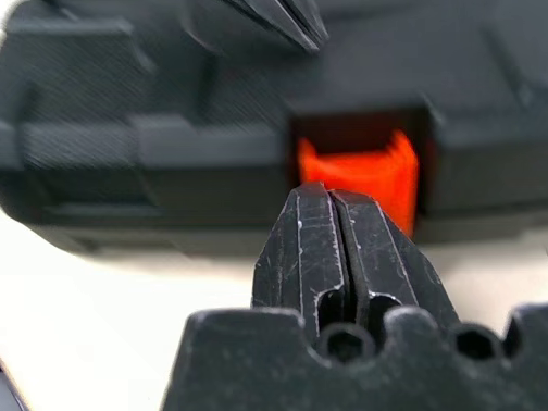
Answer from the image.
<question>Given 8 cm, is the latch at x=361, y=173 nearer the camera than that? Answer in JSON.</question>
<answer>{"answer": false}</answer>
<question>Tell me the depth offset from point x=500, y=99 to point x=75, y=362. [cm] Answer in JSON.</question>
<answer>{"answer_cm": 3.2}</answer>
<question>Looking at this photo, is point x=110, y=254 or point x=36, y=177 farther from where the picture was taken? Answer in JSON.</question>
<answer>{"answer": "point x=110, y=254"}</answer>
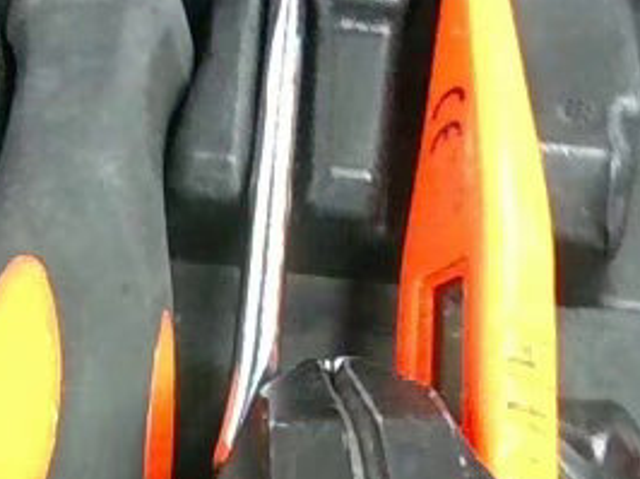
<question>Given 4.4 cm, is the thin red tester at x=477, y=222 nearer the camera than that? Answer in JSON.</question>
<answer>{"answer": false}</answer>
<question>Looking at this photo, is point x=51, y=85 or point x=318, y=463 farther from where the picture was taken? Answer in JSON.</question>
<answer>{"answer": "point x=51, y=85"}</answer>
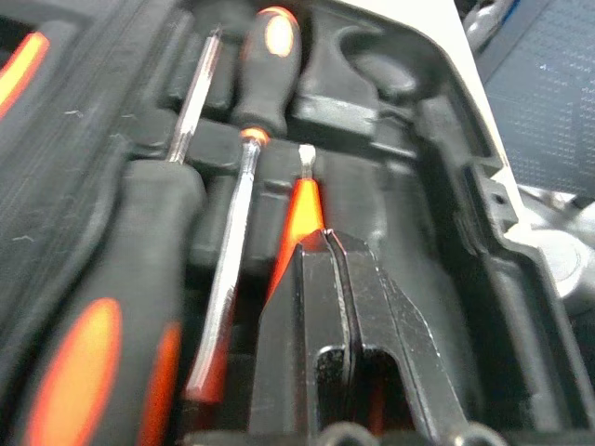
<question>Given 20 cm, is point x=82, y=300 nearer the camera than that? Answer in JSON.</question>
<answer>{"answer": true}</answer>
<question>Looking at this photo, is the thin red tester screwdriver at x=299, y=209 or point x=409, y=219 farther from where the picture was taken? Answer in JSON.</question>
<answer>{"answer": "point x=409, y=219"}</answer>
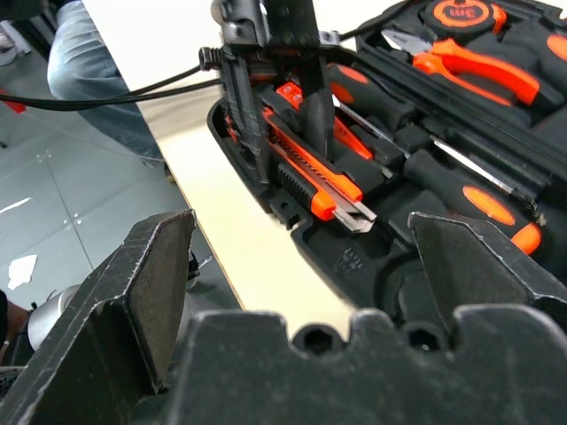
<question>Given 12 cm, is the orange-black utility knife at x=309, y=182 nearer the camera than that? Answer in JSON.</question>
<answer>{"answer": false}</answer>
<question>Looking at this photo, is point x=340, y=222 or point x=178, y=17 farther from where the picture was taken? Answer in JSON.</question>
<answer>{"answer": "point x=178, y=17"}</answer>
